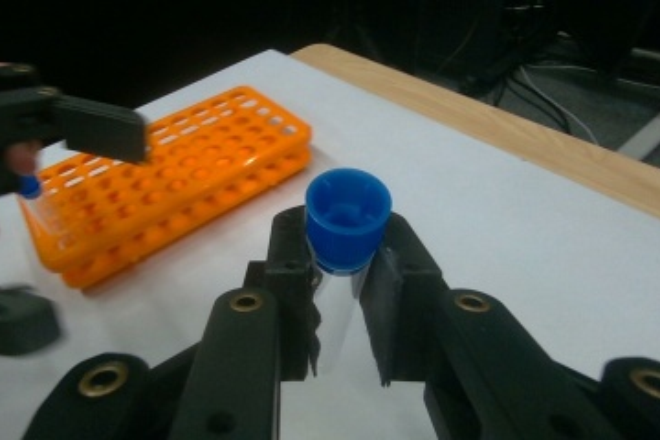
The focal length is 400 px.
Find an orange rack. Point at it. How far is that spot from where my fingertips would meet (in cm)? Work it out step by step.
Where the fingertips would meet: pixel (327, 242), depth: about 11.2 cm
Orange rack: pixel (228, 145), depth: about 35.6 cm
Ahead = object depth - fingertip depth = 35.6 - 11.2 = 24.4 cm
Right of the fingertips: about -6.9 cm
Down from the fingertips: about -7.2 cm
Total distance = sqrt(ahead^2 + right^2 + down^2) = sqrt(24.4^2 + (-6.9)^2 + (-7.2)^2) = 26.4 cm
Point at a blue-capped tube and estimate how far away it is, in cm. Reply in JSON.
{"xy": [347, 197], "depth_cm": 8.6}
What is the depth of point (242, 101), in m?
0.410
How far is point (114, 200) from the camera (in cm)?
32.8
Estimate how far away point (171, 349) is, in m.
0.276
